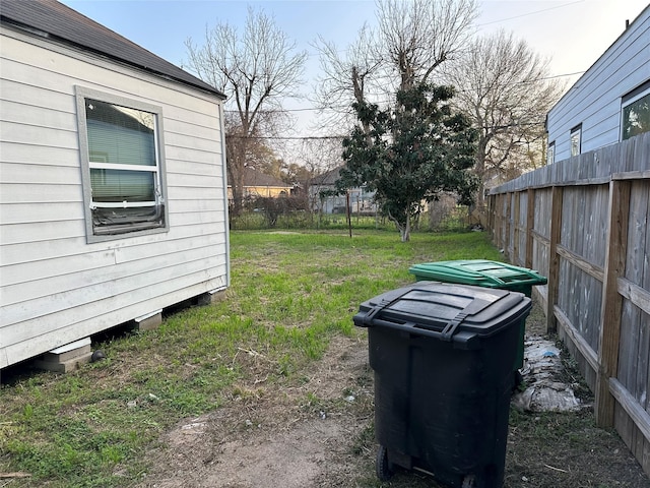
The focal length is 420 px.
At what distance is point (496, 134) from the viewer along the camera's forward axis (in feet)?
68.1

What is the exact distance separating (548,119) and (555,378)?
416 inches

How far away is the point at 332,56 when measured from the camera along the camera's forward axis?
19.3 metres

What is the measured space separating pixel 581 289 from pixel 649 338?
1406 millimetres

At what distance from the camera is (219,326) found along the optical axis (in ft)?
16.1

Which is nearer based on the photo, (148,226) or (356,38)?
(148,226)

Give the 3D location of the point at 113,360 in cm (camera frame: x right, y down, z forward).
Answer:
(-205, 113, 405)

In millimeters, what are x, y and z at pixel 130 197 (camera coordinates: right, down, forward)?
(-2163, -514, 4645)

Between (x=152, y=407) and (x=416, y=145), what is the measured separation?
37.1 feet

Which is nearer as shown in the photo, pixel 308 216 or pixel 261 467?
pixel 261 467

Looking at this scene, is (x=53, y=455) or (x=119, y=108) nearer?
(x=53, y=455)

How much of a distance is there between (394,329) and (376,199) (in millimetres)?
12137

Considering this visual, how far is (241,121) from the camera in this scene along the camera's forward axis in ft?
82.8

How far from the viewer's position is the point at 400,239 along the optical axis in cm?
1444

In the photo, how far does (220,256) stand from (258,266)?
9.31 feet

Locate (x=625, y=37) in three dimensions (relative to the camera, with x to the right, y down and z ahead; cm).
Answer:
(395, -272, 550)

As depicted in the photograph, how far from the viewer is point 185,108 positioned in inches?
213

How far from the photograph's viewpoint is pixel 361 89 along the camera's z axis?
19031mm

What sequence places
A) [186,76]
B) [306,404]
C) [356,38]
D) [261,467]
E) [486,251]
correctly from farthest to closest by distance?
[356,38] > [486,251] > [186,76] > [306,404] > [261,467]

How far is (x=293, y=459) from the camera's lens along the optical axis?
2.54 m

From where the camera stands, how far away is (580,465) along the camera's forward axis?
2.31 m

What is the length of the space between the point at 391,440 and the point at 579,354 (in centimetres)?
218

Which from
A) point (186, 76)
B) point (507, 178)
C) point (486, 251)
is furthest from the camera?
point (507, 178)
